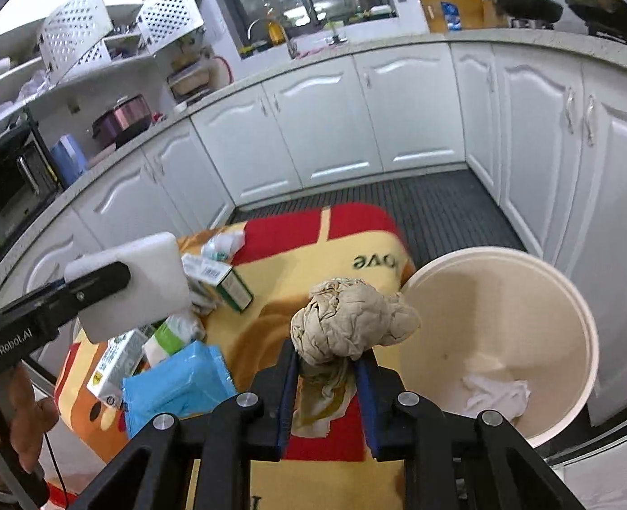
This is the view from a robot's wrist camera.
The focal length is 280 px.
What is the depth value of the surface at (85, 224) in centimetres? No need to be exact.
69 centimeters.
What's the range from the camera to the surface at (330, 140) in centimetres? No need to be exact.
134 centimeters.
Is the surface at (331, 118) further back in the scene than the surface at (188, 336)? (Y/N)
Y.
